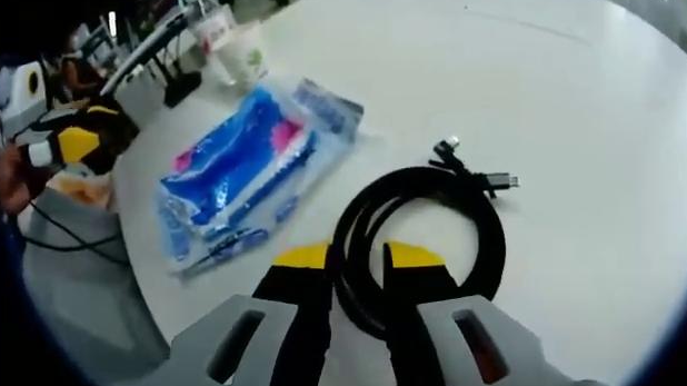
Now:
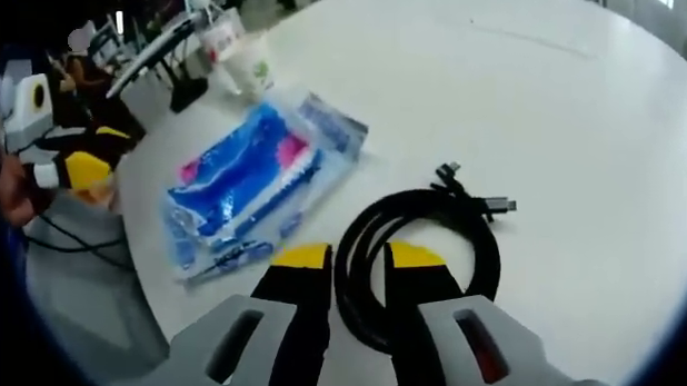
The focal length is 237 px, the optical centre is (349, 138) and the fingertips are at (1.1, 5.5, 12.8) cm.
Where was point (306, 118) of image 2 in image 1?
[300, 103]
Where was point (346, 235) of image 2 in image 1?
[343, 217]
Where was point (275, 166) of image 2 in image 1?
[269, 151]
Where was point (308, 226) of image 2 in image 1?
[304, 209]
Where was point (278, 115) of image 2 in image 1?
[272, 99]
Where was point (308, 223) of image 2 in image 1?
[304, 206]
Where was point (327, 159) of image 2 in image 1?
[322, 141]
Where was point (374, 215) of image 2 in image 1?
[371, 196]
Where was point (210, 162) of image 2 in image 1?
[204, 151]
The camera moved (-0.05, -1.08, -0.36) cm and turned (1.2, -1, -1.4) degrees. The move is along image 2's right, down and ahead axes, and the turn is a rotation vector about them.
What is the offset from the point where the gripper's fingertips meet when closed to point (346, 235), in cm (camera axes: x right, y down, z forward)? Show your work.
In image 1: (343, 217)
Lens distortion: too large to triangulate
Estimated depth ≈ 14.2 cm
Right of the camera ≈ -0.2 cm
Down from the camera ≈ 6.2 cm
Offset = (right, down, depth) - fingertips = (-0.2, 6.2, 14.2) - (1.1, 5.5, 12.8) = (-1.3, 0.7, 1.4) cm
Between the fingers? maybe
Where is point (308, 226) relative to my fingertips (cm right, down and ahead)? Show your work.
In image 1: (304, 209)
Lens distortion: too large to triangulate
Estimated depth ≈ 16.2 cm
Right of the camera ≈ -3.0 cm
Down from the camera ≈ 6.4 cm
Offset = (right, down, depth) - fingertips = (-3.0, 6.4, 16.2) - (1.1, 5.5, 12.8) = (-4.1, 0.9, 3.4) cm
Between the fingers? no
